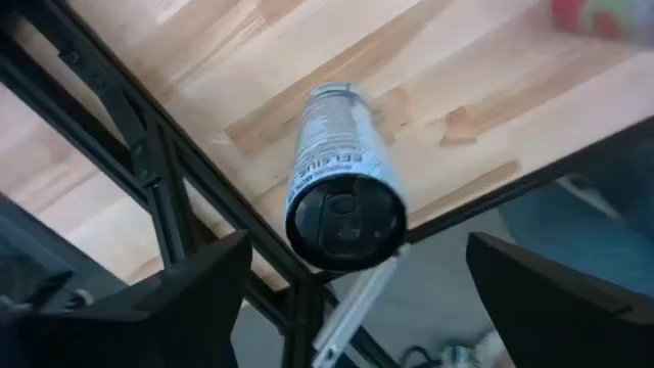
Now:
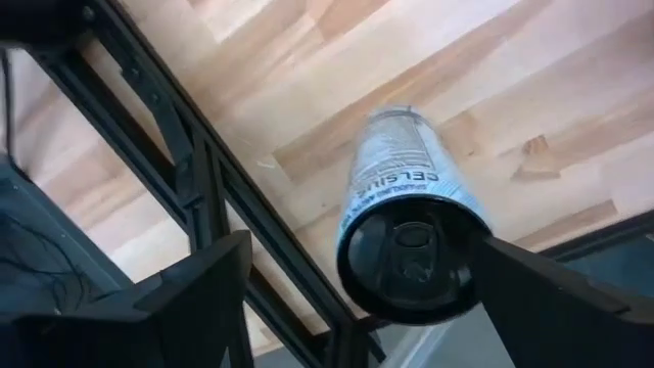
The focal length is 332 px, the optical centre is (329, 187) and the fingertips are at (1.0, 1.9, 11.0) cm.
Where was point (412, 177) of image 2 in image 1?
[341, 159]
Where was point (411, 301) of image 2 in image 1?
[346, 254]
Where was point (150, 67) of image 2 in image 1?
[91, 50]
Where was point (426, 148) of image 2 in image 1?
[356, 130]
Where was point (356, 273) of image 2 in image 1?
[302, 237]
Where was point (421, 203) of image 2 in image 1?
[348, 180]
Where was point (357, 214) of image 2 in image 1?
[299, 190]
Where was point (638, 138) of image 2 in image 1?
[537, 107]
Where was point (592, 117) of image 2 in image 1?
[502, 89]
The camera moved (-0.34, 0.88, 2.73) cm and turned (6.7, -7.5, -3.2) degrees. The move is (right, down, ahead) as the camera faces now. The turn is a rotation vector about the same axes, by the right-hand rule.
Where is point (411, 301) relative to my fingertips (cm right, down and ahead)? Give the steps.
Match in image 1: (346, 254)
Lens distortion: small
With the camera's turn undone = (346, 254) rotated by (-6.7, 7.5, 3.2) degrees = (386, 299)
Shift in x = 386 − 411 = -25 px
Pixels from centre = 386 − 329 = 57 px
Depth = (focal length × move right − pixels from centre × move ahead) / shift = (332 × (-0.34) − 57 × 2.73) / (-25) = (-112.88 − 155.61) / (-25) = -268.49 / (-25) = 10.7 cm
Right of the camera = (x − centre x) × depth / focal length = (411 − 329) × 10.7 / 332 = 2.6 cm
Down from the camera = (y − centre y) × depth / focal length = (301 − 187) × 10.7 / 332 = 3.7 cm
From the fingertips = (right, down, depth) − fingertips = (2.6, 3.7, 10.7) − (1.0, 1.9, 11.0) = (1.6, 1.8, -0.3) cm
Between the fingers? maybe
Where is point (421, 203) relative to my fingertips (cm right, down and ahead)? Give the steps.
Match in image 1: (348, 180)
Lens distortion: small
With the camera's turn undone = (348, 180) rotated by (-6.7, 7.5, 3.2) degrees = (392, 221)
Shift in x = 392 − 421 = -29 px
Pixels from centre = 392 − 329 = 63 px
Depth = (focal length × move right − pixels from centre × move ahead) / shift = (332 × (-0.34) − 63 × 2.73) / (-29) = (-112.88 − 171.99) / (-29) = -284.87 / (-29) = 9.8 cm
Right of the camera = (x − centre x) × depth / focal length = (421 − 329) × 9.8 / 332 = 2.7 cm
Down from the camera = (y − centre y) × depth / focal length = (203 − 187) × 9.8 / 332 = 0.5 cm
From the fingertips = (right, down, depth) − fingertips = (2.7, 0.5, 9.8) − (1.0, 1.9, 11.0) = (1.7, -1.4, -1.2) cm
Between the fingers? maybe
